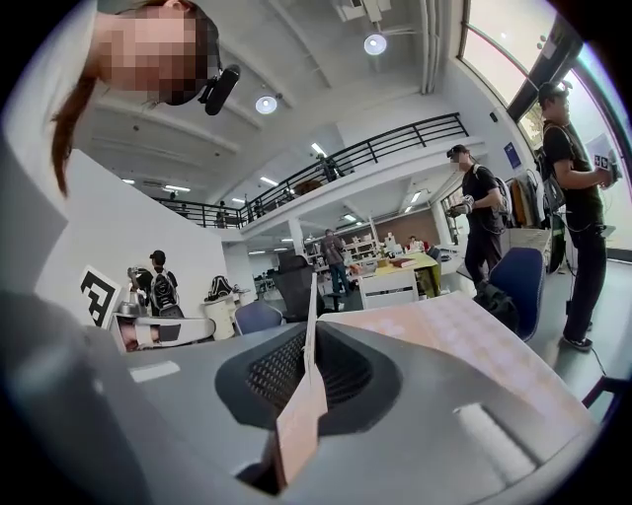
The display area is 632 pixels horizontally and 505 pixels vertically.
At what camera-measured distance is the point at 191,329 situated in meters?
0.14

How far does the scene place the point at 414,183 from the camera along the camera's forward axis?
3.73 metres

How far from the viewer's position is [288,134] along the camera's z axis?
165.08 inches

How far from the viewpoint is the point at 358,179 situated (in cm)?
321.1

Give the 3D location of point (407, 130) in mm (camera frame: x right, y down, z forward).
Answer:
(2353, -3046, 2836)

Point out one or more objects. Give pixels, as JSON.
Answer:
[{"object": "card", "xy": [309, 325]}]

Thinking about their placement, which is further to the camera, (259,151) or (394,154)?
(259,151)

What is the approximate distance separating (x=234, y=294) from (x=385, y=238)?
255.32 inches

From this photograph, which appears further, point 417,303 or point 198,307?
point 198,307

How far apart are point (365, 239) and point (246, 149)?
17.825 ft

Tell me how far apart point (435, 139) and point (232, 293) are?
5849mm

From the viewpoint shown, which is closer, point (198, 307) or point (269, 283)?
point (198, 307)

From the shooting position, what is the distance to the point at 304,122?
153.86 inches

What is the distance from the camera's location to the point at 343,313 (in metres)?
0.74

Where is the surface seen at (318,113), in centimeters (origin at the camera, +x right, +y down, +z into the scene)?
(11.2, -423.4, 368.8)

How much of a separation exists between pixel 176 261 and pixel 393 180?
15.256 ft

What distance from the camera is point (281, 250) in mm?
7512

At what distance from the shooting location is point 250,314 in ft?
3.48
